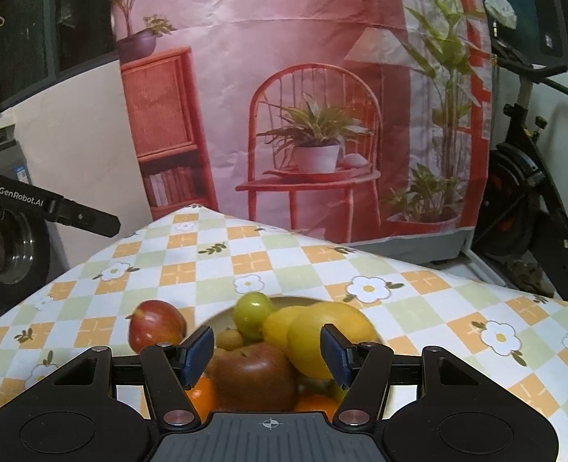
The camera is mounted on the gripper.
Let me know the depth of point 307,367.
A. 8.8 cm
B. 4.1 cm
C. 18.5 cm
C
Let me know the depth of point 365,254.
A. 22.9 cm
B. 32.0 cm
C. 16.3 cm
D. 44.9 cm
D
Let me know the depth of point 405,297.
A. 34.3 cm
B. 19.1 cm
A
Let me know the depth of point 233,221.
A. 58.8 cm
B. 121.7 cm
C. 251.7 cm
A
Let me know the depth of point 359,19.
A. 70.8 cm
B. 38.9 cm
A
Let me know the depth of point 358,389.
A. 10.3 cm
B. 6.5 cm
B
